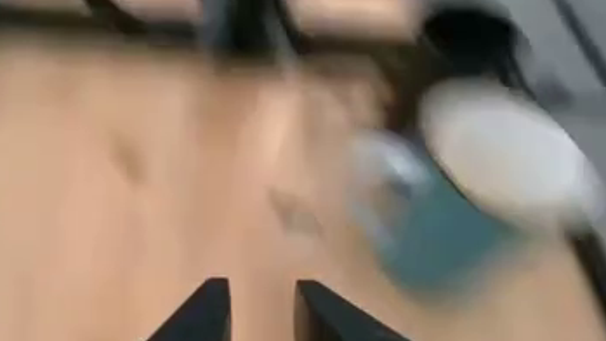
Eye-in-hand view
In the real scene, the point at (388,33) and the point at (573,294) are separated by 430 mm, point to point.
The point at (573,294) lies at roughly 638 mm from the camera.
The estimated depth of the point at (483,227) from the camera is 334 mm.
